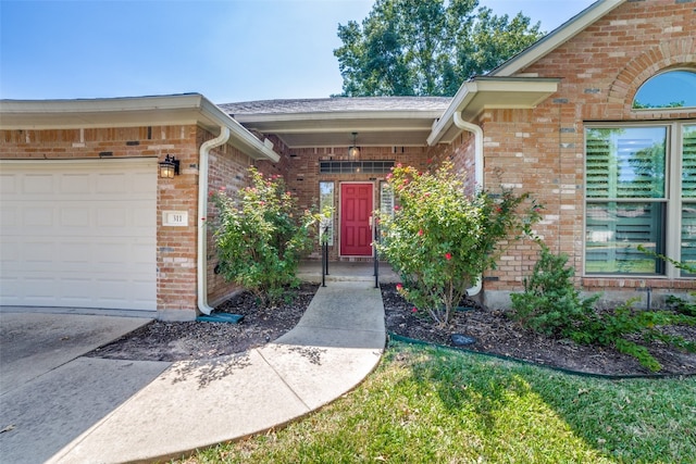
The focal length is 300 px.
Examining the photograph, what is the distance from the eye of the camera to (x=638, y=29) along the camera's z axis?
4.17m

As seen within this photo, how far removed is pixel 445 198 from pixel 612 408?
7.37 feet

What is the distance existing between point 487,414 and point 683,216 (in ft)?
15.3

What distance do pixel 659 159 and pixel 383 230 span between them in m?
4.12

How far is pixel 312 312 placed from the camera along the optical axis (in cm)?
419

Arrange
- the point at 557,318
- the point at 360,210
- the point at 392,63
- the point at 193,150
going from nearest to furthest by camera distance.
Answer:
the point at 557,318 → the point at 193,150 → the point at 360,210 → the point at 392,63

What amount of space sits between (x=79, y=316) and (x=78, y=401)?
8.53 feet

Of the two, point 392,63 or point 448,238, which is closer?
point 448,238

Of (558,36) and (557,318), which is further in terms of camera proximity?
(558,36)

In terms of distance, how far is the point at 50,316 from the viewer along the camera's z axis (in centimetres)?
417

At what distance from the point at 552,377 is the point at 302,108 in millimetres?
5668

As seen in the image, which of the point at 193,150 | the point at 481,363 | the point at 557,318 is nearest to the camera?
the point at 481,363

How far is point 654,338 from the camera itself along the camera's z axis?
3246 mm

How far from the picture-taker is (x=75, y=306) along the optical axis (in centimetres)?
451

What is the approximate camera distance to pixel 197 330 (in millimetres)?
3799

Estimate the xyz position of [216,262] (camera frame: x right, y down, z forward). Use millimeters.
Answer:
(-2010, 467, 4586)

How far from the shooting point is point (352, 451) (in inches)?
69.6

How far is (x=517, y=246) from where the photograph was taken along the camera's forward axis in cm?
425

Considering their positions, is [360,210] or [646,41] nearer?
[646,41]

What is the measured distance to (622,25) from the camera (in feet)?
13.7

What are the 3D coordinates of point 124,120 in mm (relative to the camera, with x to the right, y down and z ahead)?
(-3051, -1529, 4082)

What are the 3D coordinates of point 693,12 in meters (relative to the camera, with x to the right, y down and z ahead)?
(4.72, -3.00, 4.09)

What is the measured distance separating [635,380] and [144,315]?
224 inches
